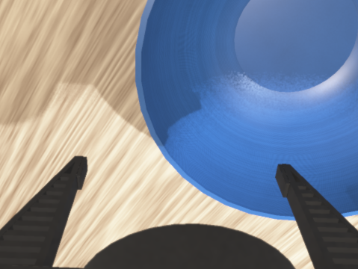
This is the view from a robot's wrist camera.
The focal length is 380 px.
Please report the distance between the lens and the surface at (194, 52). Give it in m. 0.231 m
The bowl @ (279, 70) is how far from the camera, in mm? 249 mm
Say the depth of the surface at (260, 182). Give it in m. 0.243 m
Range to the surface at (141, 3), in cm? 23.3 cm
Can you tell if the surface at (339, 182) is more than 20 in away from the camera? nope
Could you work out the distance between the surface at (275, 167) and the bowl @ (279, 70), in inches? 2.5 in
